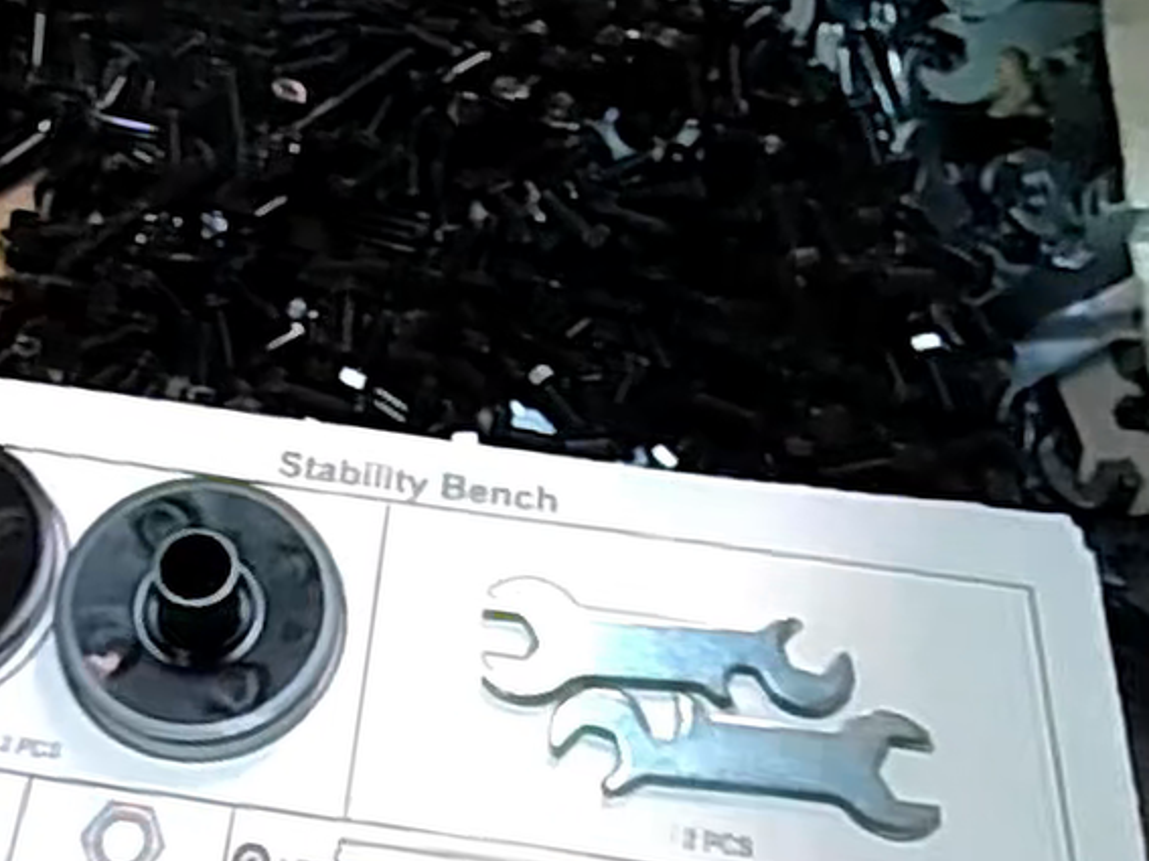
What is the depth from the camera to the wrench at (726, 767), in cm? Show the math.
Edge pixels: (550, 749), (939, 808)
True size parallel to the image plane ~ 9.8 cm
Size in the image = sqrt((939 - 550)**2 + (808 - 749)**2) = 393 px
Focal length ~ 1430 px
Distance = focal length * true size / size in the image = 1430 * 9.8 / 393 = 35.7 cm
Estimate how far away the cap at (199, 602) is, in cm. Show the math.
Edge pixels: (54, 620), (345, 618)
True size parallel to the image plane ~ 7.3 cm
Size in the image = sqrt((345 - 54)**2 + (620 - 618)**2) = 291 px
Distance = focal length * true size / size in the image = 1430 * 7.3 / 291 = 35.9 cm
